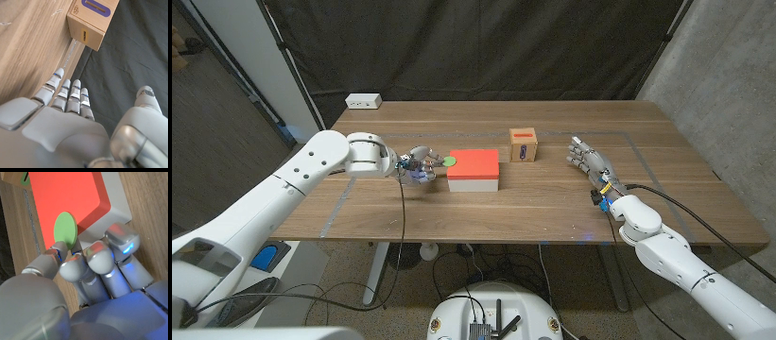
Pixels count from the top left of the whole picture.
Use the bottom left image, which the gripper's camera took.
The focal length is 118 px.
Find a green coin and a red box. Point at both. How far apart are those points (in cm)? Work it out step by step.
Green coin: pixel (65, 228), depth: about 16.1 cm
Red box: pixel (74, 195), depth: about 15.0 cm
Gap in the image plane: about 3.7 cm
Depth gap = 16.1 - 15.0 = 1.1 cm
Distance = sqrt(gap in the image plane^2 + depth gap^2) = sqrt(3.7^2 + 1.1^2) = 3.9 cm
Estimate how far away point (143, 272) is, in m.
0.09
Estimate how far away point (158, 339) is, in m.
0.05
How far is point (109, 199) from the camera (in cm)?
14.4
